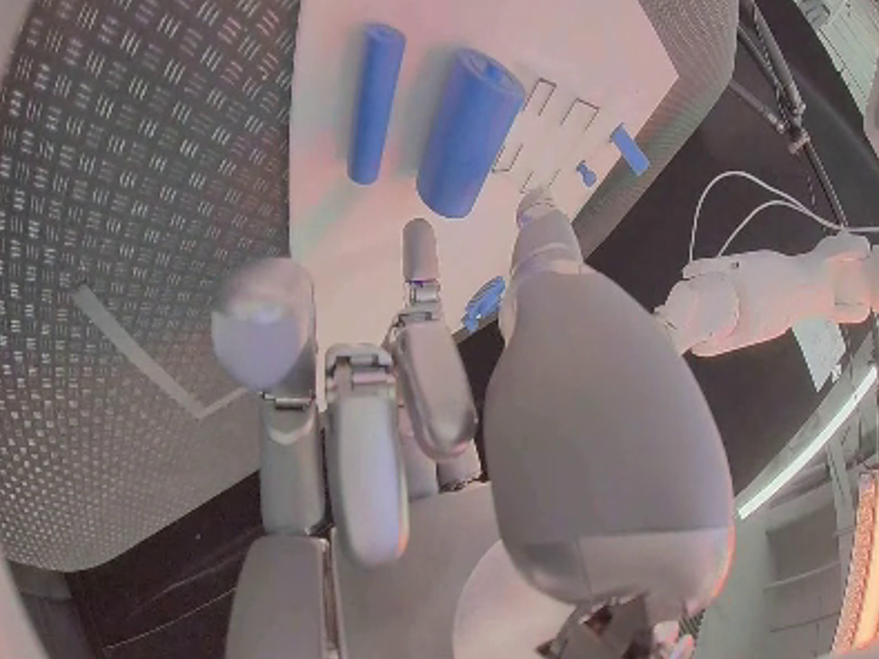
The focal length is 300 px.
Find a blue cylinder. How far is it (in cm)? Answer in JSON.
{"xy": [484, 99], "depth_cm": 10.4}
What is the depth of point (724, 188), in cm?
60.1
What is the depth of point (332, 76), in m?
0.086
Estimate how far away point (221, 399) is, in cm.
16.7
